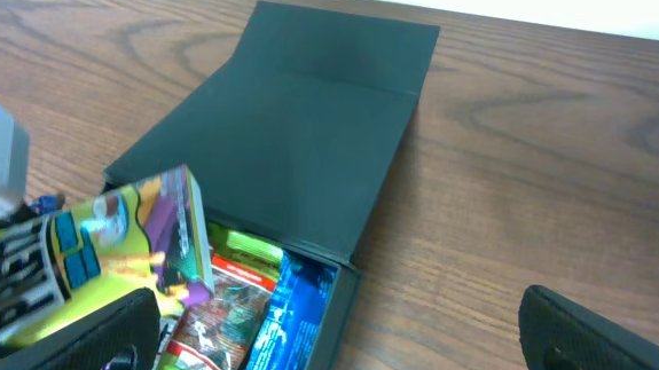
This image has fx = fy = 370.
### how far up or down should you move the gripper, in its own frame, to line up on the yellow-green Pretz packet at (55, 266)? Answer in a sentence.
For the arm to point straight at the yellow-green Pretz packet at (55, 266), its up/down shift in the gripper frame is 45 mm down.

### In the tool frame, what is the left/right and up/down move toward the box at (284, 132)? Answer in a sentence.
To line the gripper up with the box at (284, 132) in its own frame, it should move 42 mm to the left and 21 mm down.

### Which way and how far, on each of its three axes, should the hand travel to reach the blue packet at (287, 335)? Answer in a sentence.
Move 33 mm to the left, 135 mm down and 118 mm forward.

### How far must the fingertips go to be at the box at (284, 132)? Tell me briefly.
229 mm away.

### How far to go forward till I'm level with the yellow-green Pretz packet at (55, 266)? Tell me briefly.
Approximately 77 mm.

